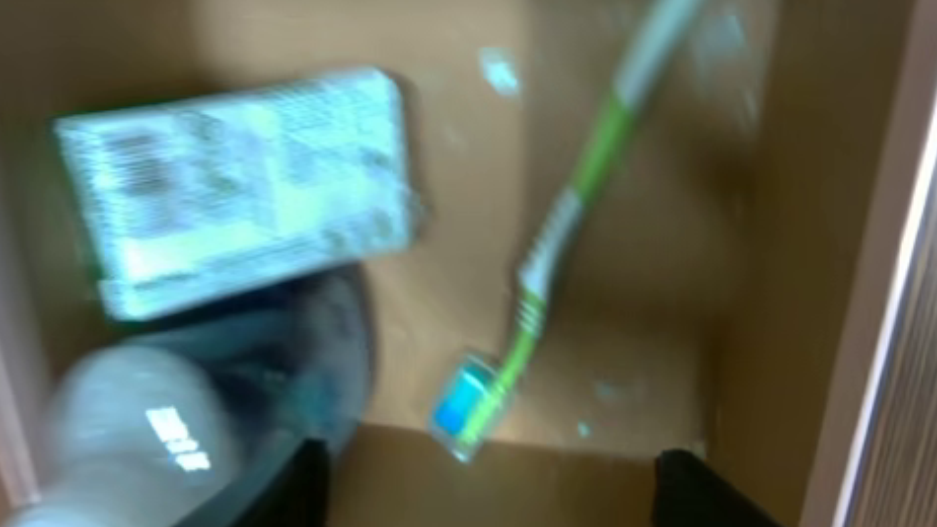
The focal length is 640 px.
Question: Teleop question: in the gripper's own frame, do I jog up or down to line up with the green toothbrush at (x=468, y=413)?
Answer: down

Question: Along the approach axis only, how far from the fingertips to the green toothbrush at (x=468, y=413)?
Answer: 0.121 m

